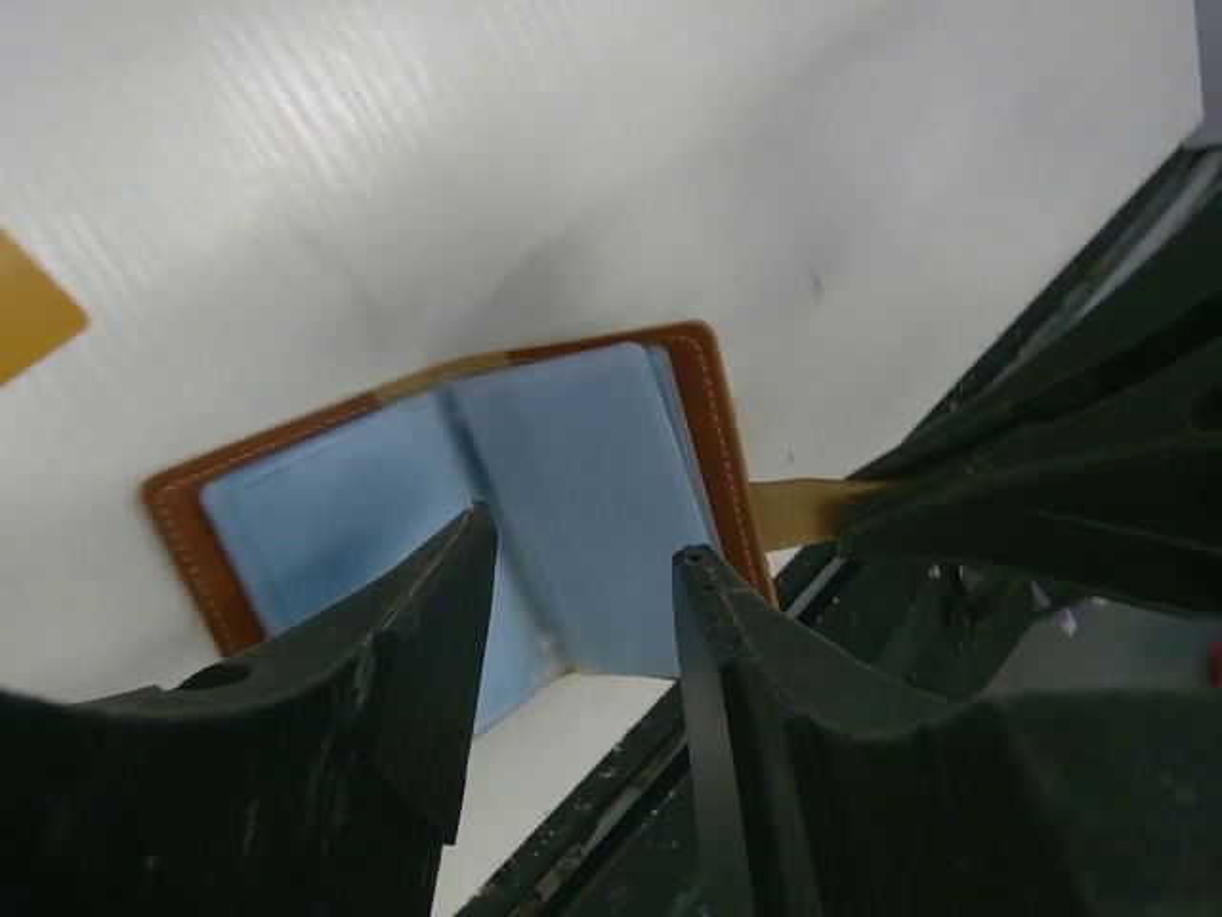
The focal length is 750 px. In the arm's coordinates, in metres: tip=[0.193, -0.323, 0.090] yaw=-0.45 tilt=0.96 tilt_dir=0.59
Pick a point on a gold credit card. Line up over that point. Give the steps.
Gold credit card: at (41, 316)
Going straight down, the gripper lands at: (454, 521)
Error right in the picture ≈ -0.086 m
Error up in the picture ≈ 0.049 m
Picture right, in the arm's axes = (cos(yaw), sin(yaw)) = (cos(-0.45), sin(-0.45)) = (0.900, -0.435)
Picture up, in the arm's axes = (-sin(yaw), cos(yaw)) = (0.435, 0.900)
Move = error right × picture right + error up × picture up = -0.086 × (0.900, -0.435) + 0.049 × (0.435, 0.900) = (-0.056, 0.082) m
Target = tip + move = (0.193, -0.323) + (-0.056, 0.082) = (0.137, -0.241) m
Length of the move = √((-0.056)² + 0.082²) = 0.099 m
Lined up to begin with (within 0.02 m)? 0.099 ≥ 0.02, so no
